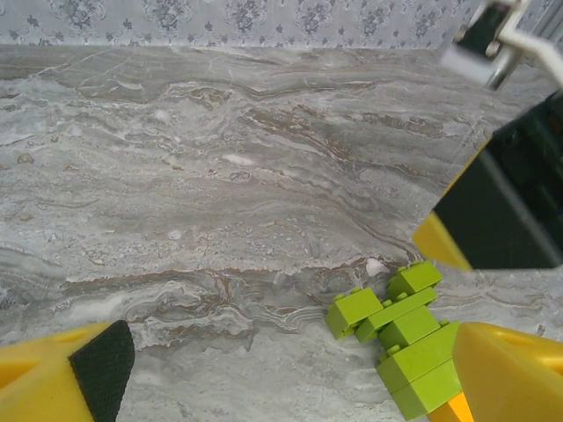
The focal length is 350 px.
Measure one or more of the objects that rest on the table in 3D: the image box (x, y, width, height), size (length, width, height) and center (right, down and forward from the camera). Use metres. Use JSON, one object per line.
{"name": "green toy block structure", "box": [325, 287, 58, 52], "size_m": [0.034, 0.024, 0.033], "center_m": [0.051, 0.078, 0.258]}
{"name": "green toy block structure", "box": [355, 287, 82, 55], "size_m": [0.065, 0.015, 0.033], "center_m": [0.085, 0.081, 0.263]}
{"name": "green toy block structure", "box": [377, 306, 64, 44], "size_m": [0.037, 0.019, 0.032], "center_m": [0.092, 0.092, 0.255]}

